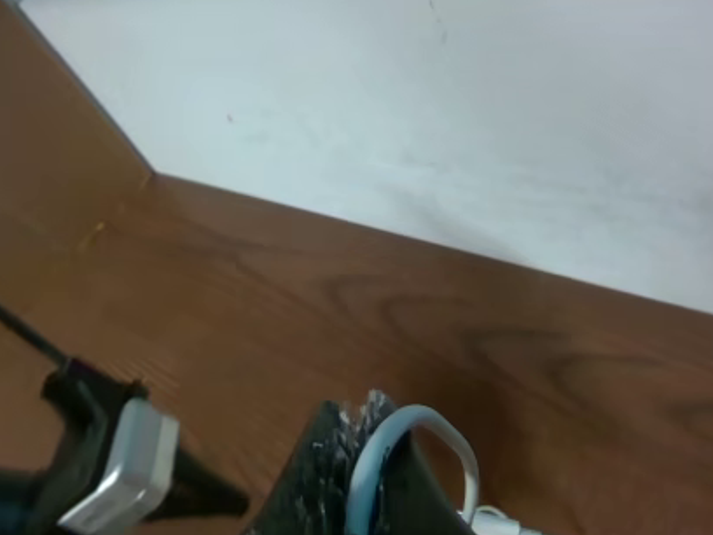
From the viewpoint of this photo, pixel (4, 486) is 26.1 centimetres away.
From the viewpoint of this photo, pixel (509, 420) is 54.7 centimetres away.
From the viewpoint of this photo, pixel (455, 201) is 62.2 centimetres away.
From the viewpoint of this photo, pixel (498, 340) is 60.1 centimetres away.
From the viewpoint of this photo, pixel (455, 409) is 57.3 centimetres away.
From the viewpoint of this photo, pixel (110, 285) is 90.8 centimetres away.
